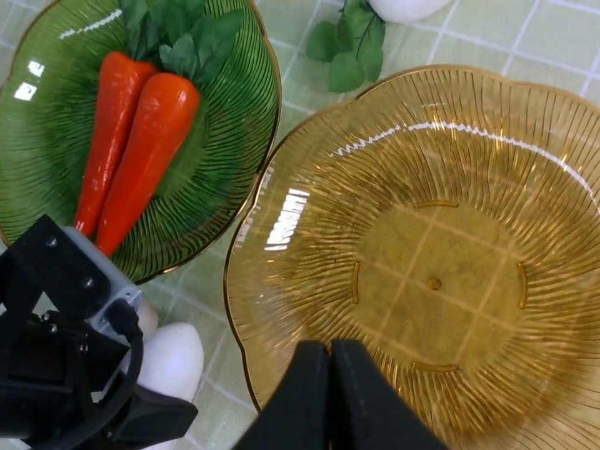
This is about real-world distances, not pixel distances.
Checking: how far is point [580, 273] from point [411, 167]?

5 in

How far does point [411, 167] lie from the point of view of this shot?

14 in

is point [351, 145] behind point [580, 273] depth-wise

yes

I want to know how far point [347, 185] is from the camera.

15 in

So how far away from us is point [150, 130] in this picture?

16 in

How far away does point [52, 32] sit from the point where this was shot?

18 in

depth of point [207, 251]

16 in

